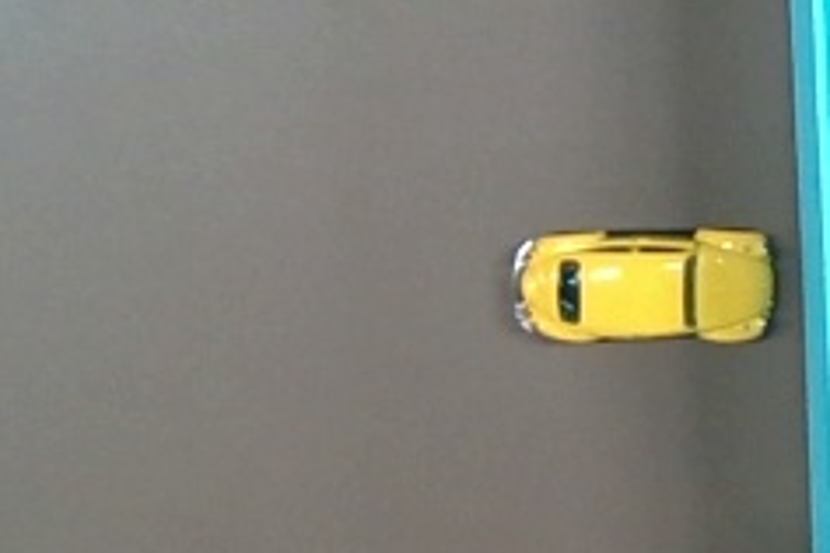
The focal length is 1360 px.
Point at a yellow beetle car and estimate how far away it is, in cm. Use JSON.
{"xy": [593, 285], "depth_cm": 55.6}
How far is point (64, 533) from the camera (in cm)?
61.0
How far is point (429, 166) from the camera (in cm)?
58.4
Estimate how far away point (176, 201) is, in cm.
58.7
